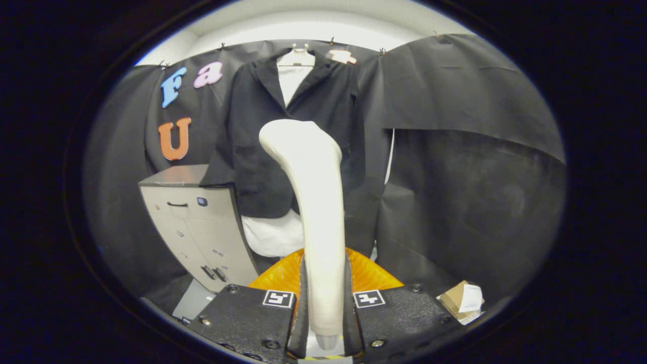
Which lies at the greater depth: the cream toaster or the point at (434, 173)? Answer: I can't tell, because I don't see any cream toaster.
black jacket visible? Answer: Yep
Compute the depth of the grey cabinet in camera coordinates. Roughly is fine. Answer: 47 centimetres
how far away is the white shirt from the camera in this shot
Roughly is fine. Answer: 40 centimetres
